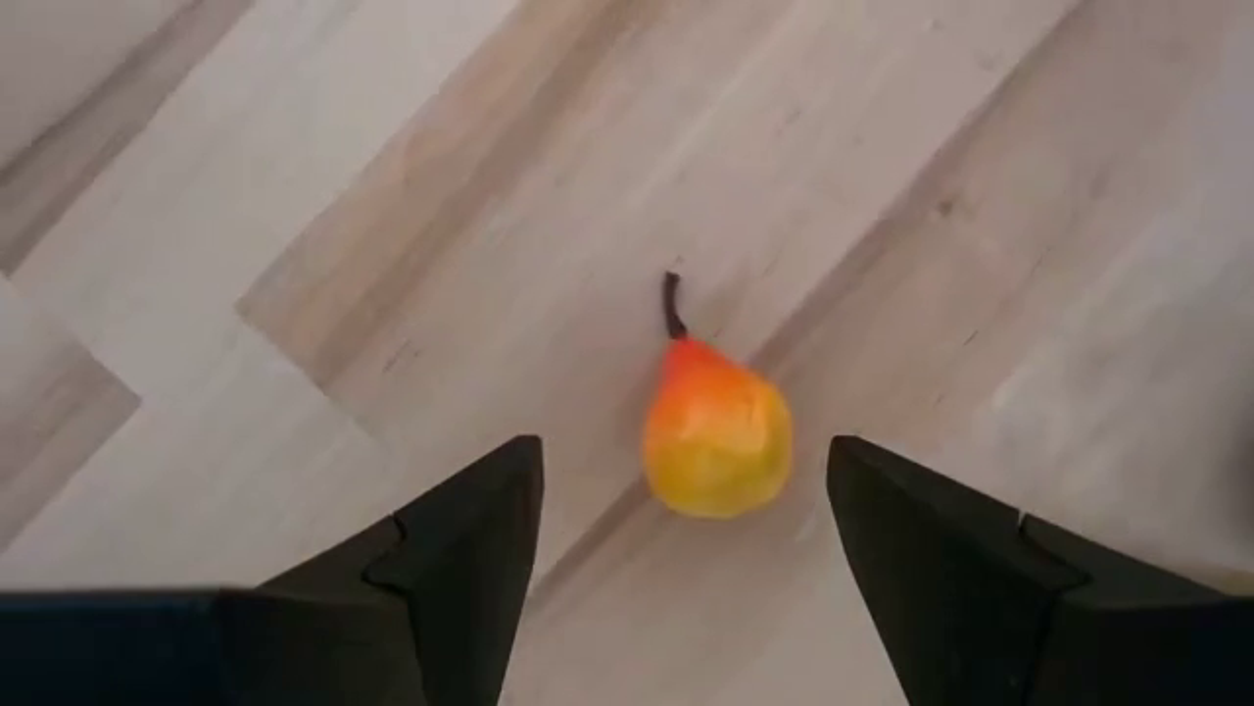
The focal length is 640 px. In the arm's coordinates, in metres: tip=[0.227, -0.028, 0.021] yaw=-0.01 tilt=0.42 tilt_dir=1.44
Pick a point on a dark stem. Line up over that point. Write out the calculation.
Dark stem: at (676, 330)
Going straight down, the gripper lands at: (685, 466)
Gap right in the picture ≈ 0.001 m
Gap up in the picture ≈ 0.027 m
Picture right, in the arm's axes = (cos(yaw), sin(yaw)) = (cos(-0.01), sin(-0.01)) = (1.000, -0.010)
Picture up, in the arm's axes = (-sin(yaw), cos(yaw)) = (0.010, 1.000)
Move = gap right × picture right + gap up × picture up = 0.001 × (1.000, -0.010) + 0.027 × (0.010, 1.000) = (0.001, 0.027) m
Goal = tip + move = (0.227, -0.028) + (0.001, 0.027) = (0.228, -0.001) m
Length of the move = √(0.001² + 0.027²) = 0.027 m
Lined up to begin with (within 0.02 m)? 0.027 ≥ 0.02, so no
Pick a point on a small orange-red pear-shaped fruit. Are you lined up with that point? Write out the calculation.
Small orange-red pear-shaped fruit: at (720, 420)
Going straight down, the gripper lands at: (685, 466)
Gap right in the picture ≈ 0.006 m
Gap up in the picture ≈ 0.008 m
Picture right, in the arm's axes = (cos(yaw), sin(yaw)) = (cos(-0.01), sin(-0.01)) = (1.000, -0.010)
Picture up, in the arm's axes = (-sin(yaw), cos(yaw)) = (0.010, 1.000)
Move = gap right × picture right + gap up × picture up = 0.006 × (1.000, -0.010) + 0.008 × (0.010, 1.000) = (0.006, 0.008) m
Goal = tip + move = (0.227, -0.028) + (0.006, 0.008) = (0.233, -0.020) m
Length of the move = √(0.006² + 0.008²) = 0.010 m
Lined up (within 0.02 m)? 0.010 < 0.02, so yes
